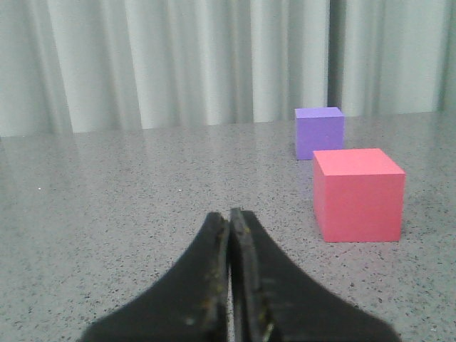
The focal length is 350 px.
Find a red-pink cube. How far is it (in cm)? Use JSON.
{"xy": [358, 183], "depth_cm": 27.2}
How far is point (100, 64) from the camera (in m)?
0.70
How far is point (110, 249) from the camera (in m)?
0.30
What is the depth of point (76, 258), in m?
0.29
